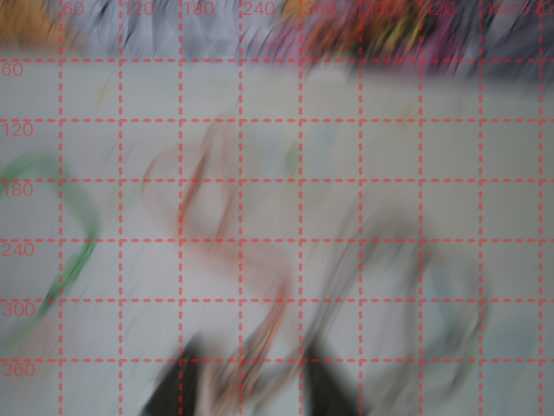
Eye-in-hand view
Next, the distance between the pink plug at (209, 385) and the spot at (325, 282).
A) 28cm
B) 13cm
B
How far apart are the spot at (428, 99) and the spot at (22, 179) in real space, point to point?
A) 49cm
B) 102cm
A
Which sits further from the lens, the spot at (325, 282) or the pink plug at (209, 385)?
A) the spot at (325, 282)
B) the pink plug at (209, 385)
A
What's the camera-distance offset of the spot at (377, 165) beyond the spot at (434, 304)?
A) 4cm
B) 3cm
A
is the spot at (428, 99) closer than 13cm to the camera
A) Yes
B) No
B
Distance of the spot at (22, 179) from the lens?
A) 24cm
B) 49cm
A
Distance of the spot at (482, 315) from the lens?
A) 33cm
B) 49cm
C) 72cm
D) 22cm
D
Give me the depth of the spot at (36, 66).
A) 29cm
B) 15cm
A
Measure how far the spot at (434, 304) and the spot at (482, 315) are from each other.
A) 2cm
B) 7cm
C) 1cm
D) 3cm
D
